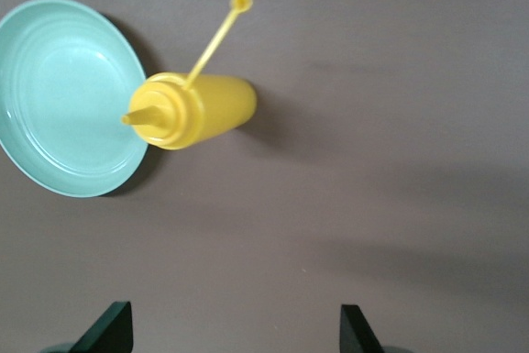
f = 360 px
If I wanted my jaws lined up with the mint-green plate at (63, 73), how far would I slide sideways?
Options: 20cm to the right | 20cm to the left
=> 20cm to the left
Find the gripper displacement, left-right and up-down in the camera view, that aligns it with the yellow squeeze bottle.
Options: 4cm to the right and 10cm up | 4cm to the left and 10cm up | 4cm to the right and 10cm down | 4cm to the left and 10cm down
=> 4cm to the left and 10cm up
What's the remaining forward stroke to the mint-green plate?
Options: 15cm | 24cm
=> 24cm
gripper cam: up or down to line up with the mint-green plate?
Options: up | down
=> up
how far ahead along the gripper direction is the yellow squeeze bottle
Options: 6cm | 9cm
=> 6cm
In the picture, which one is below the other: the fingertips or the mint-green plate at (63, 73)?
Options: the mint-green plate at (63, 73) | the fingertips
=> the fingertips
